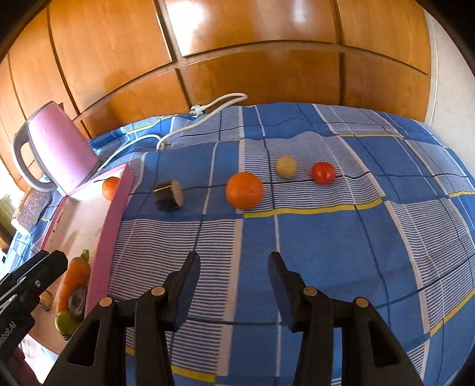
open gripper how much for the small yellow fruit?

~26 millimeters.

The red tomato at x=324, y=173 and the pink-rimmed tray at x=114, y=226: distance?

~263 millimeters.

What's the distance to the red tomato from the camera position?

~187 millimeters.

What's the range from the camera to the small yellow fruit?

~207 millimeters.

